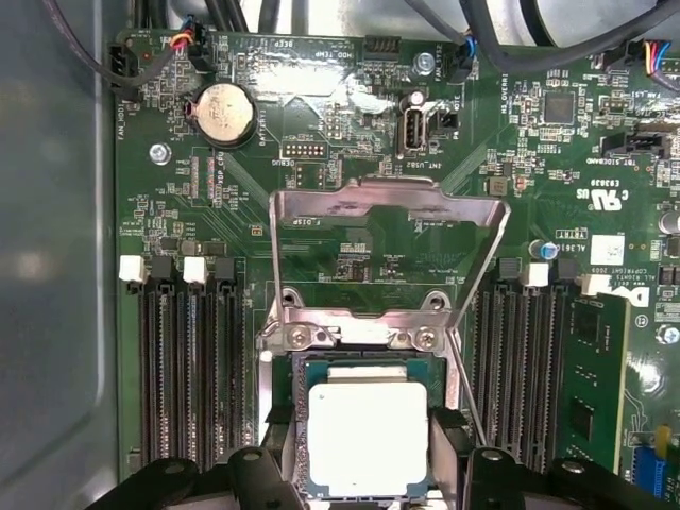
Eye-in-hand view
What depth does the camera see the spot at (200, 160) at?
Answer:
15.2 cm
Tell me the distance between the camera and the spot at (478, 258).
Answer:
15.9 cm
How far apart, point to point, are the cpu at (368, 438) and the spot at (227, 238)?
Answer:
8.7 cm
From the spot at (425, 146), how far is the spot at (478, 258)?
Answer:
4.7 cm
